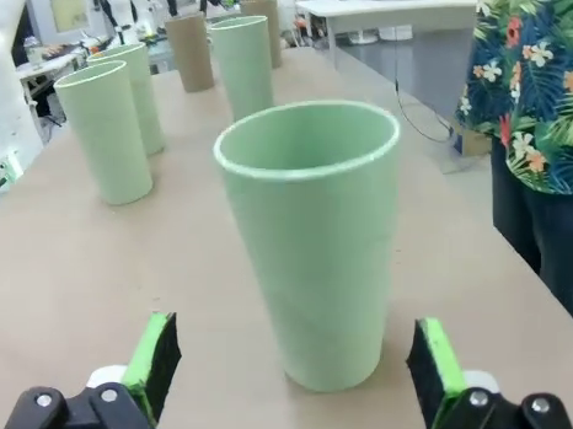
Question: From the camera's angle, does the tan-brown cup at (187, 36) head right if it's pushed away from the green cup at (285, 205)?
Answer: no

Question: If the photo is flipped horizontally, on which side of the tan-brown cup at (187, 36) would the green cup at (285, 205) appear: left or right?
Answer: left

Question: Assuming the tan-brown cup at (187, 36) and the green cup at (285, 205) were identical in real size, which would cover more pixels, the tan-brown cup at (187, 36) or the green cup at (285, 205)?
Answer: the green cup

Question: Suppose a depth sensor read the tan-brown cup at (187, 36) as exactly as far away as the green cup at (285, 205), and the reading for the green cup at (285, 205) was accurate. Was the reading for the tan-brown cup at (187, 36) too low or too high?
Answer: too low

